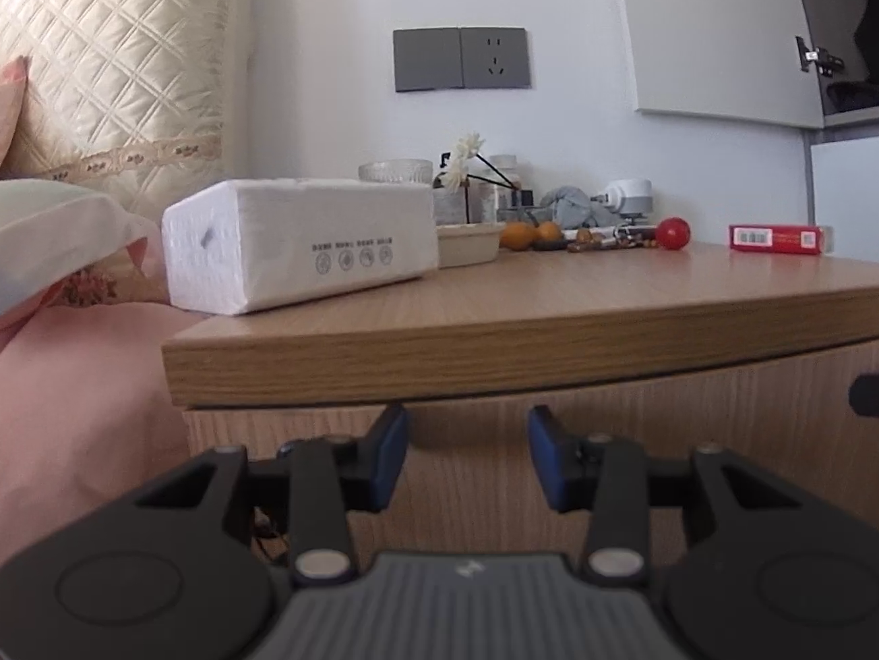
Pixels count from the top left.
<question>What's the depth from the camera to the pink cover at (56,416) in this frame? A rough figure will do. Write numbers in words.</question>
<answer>Eighteen centimetres.</answer>
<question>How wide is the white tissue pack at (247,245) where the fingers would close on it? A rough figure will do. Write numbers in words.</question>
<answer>Five centimetres.</answer>
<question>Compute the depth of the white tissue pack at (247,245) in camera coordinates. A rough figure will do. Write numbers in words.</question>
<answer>Nineteen centimetres.</answer>
